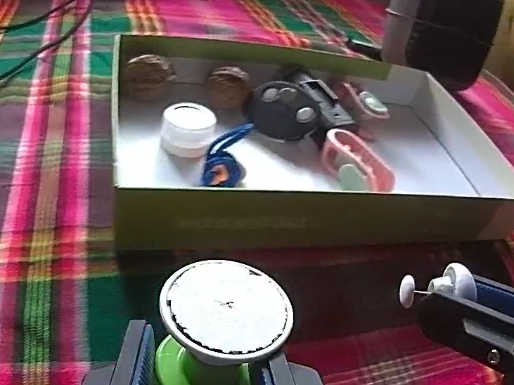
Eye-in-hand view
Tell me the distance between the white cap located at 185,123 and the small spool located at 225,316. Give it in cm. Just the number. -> 13.7
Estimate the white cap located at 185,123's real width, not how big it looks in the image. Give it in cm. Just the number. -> 2.8
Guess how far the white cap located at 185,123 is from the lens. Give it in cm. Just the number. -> 21.9
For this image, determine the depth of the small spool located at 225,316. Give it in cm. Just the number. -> 10.3
